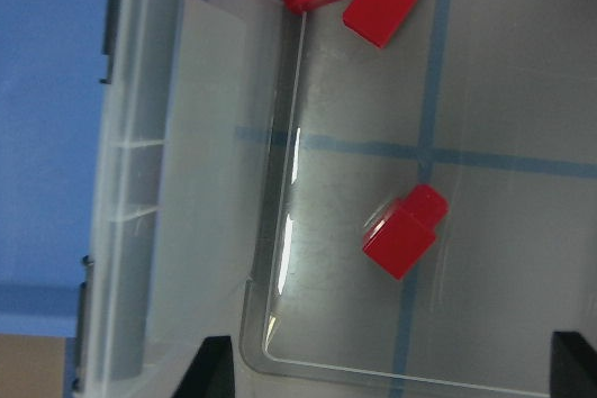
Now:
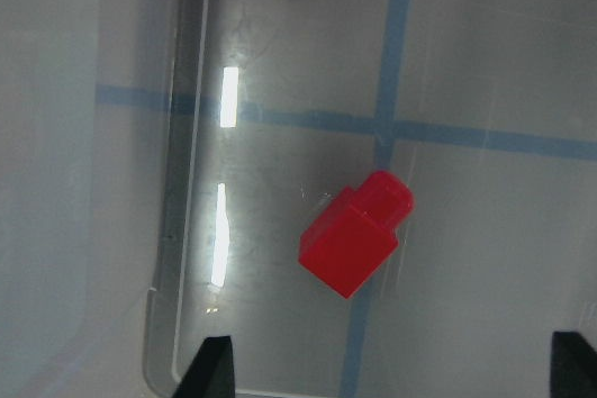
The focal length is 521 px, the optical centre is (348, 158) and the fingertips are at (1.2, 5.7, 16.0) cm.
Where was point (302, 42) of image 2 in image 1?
[365, 92]
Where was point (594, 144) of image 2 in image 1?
[590, 165]
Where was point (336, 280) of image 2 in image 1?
[390, 265]
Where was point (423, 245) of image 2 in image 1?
[457, 244]
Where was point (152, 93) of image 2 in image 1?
[258, 131]
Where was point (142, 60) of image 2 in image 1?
[256, 106]
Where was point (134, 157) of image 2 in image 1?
[247, 175]
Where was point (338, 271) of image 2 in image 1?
[392, 257]
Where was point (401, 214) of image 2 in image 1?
[439, 215]
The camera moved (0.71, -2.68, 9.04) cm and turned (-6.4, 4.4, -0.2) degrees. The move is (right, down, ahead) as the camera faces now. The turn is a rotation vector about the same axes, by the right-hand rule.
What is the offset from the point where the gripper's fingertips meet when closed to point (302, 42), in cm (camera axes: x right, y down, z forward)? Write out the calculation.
Match in image 1: (365, 92)
Lens distortion: small
With the camera's turn undone = (365, 92) rotated by (6.4, -4.4, 0.2) degrees = (325, 32)
Parallax in x = 325 - 302 = 23 px
Pixels from centre = 325 - 348 = -23 px
Depth = (focal length * move right - pixels from centre * move ahead) / parallax = (521 * 0.71 - (-23) * 9.04) / 23 = (369.91 - (-207.92)) / 23 = 577.83 / 23 = 25.1 cm
Right of the camera = (x - centre x) * depth / focal length = (302 - 348) * 25.1 / 521 = -2.2 cm
Down from the camera = (y - centre y) * depth / focal length = (42 - 158) * 25.1 / 521 = -5.6 cm
From the fingertips = (right, down, depth) - fingertips = (-2.2, -5.6, 25.1) - (1.2, 5.7, 16.0) = (-3.4, -11.3, 9.1) cm
Would closing now pinch that exact spot? no
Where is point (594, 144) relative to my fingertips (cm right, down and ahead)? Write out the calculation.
Match in image 1: (590, 165)
Lens distortion: small
With the camera's turn undone = (590, 165) rotated by (6.4, -4.4, 0.2) degrees = (544, 108)
Parallax in x = 544 - 594 = -50 px
Pixels from centre = 544 - 348 = 196 px
Depth = (focal length * move right - pixels from centre * move ahead) / parallax = (521 * 0.71 - 196 * 9.04) / (-50) = (369.91 - 1771.84) / (-50) = -1401.93 / (-50) = 28.0 cm
Right of the camera = (x - centre x) * depth / focal length = (594 - 348) * 28.0 / 521 = 13.2 cm
Down from the camera = (y - centre y) * depth / focal length = (144 - 158) * 28.0 / 521 = -0.8 cm
From the fingertips = (right, down, depth) - fingertips = (13.2, -0.8, 28.0) - (1.2, 5.7, 16.0) = (12.0, -6.5, 12.0) cm
Would closing now pinch that exact spot? no
